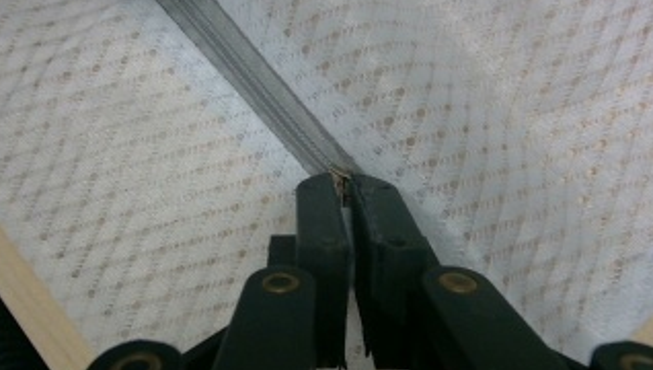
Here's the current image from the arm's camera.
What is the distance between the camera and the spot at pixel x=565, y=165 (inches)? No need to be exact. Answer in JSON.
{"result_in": 5}

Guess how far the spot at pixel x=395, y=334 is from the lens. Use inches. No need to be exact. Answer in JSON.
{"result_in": 3}

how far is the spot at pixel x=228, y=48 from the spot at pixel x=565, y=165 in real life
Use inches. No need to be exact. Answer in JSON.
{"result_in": 4}

